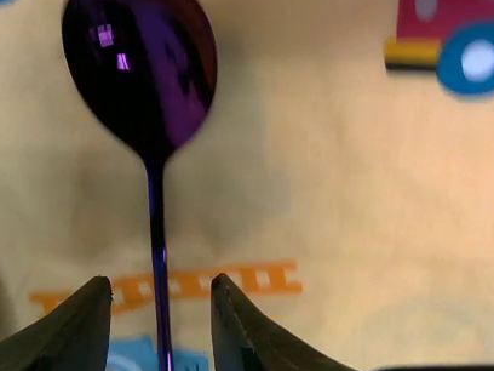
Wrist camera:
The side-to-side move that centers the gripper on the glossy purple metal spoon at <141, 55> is 0.004 m to the left.
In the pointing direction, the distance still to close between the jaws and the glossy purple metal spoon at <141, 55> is 0.032 m.
